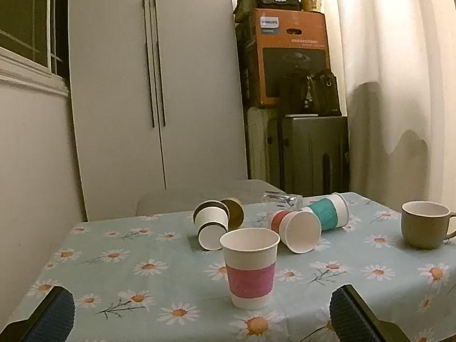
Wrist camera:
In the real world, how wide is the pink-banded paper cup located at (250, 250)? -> I'd say 6.0 cm.
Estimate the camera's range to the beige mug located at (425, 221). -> Estimated at 45.5 cm.
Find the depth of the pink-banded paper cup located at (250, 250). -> The camera is 36.2 cm from the pink-banded paper cup located at (250, 250).
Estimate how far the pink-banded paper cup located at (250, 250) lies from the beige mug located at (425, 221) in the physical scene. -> Around 34.3 cm.
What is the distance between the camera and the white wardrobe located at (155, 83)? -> I'd say 173.8 cm.
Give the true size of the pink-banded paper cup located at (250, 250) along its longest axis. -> It's about 10.7 cm long.
